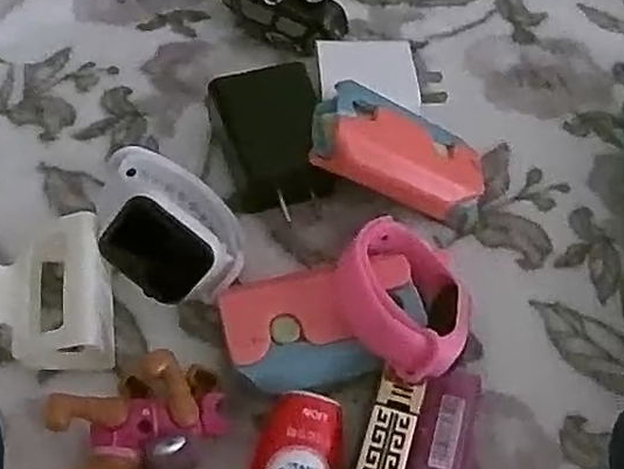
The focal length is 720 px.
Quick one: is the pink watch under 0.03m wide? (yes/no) no
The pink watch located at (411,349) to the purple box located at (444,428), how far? The distance is about 0.035m.
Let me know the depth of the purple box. Close to 0.231m.
